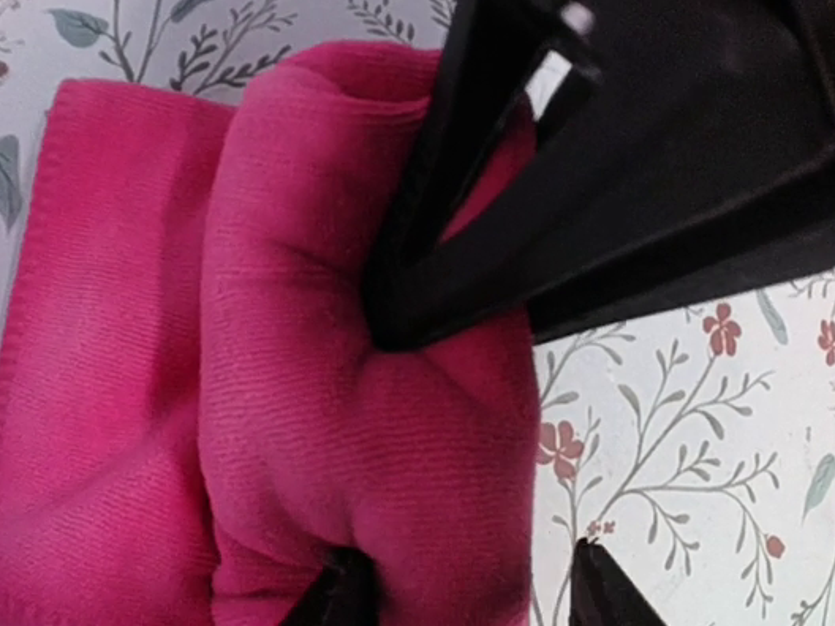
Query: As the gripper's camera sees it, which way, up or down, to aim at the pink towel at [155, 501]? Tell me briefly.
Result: Up, toward the pink towel.
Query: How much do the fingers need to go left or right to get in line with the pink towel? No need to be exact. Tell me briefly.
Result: 61 mm to the left, roughly.
